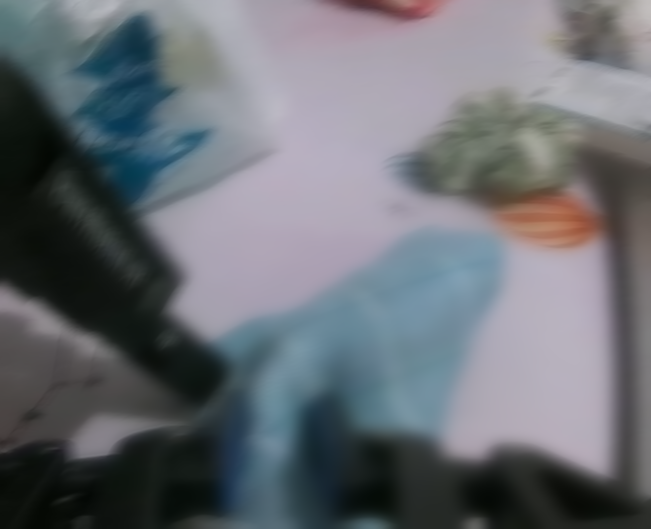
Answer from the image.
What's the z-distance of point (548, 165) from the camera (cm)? 32.8 centimetres
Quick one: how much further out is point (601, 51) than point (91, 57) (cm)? 23.6 centimetres
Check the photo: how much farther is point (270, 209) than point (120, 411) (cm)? 10.8 centimetres
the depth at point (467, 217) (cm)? 34.6 centimetres
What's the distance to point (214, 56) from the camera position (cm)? 30.5 centimetres
